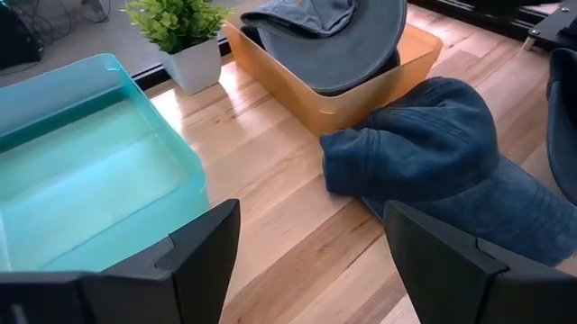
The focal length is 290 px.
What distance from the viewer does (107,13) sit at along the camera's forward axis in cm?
281.9

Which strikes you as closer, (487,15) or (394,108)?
(394,108)

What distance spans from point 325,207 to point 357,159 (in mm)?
61

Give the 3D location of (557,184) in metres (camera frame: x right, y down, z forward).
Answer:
(0.249, 0.019, 0.270)

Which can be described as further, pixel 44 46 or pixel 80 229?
pixel 44 46

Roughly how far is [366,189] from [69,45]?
308.8 centimetres

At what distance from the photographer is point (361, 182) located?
268 millimetres

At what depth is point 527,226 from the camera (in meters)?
0.22

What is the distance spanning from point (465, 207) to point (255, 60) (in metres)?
0.30

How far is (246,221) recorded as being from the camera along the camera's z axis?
28.5cm

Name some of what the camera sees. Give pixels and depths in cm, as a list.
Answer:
- orange bin [361, 99]: 32.1 cm

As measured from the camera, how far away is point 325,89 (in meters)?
0.35

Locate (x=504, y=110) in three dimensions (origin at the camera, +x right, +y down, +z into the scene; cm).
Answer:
(28.1, -7.2, 38.0)

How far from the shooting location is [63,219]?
11.52 inches

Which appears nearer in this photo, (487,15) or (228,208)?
(228,208)

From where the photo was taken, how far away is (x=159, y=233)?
25.8 cm

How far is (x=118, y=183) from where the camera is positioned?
0.32 m

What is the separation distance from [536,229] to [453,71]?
0.967 ft
